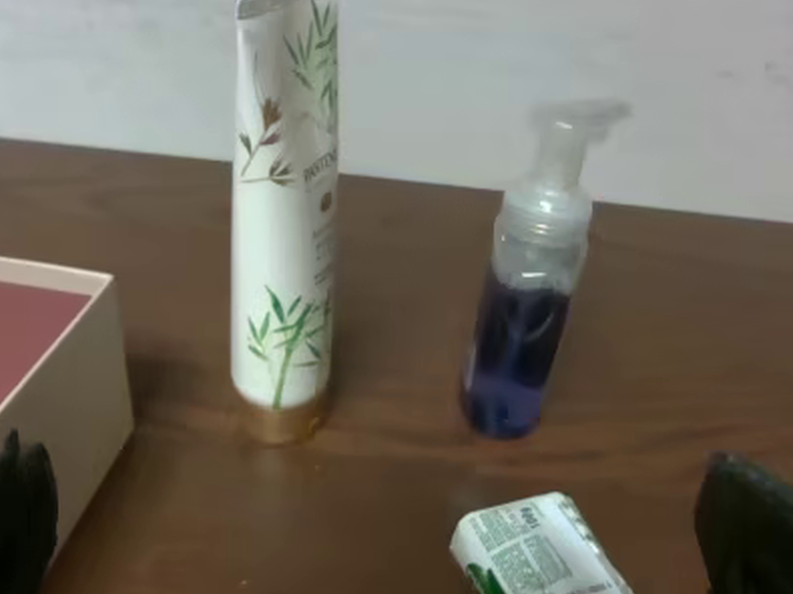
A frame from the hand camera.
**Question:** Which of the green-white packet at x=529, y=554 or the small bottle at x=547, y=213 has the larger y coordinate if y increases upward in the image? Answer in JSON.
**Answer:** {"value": "the small bottle"}

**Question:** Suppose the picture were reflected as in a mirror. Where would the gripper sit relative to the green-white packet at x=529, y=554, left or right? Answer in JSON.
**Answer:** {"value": "right"}

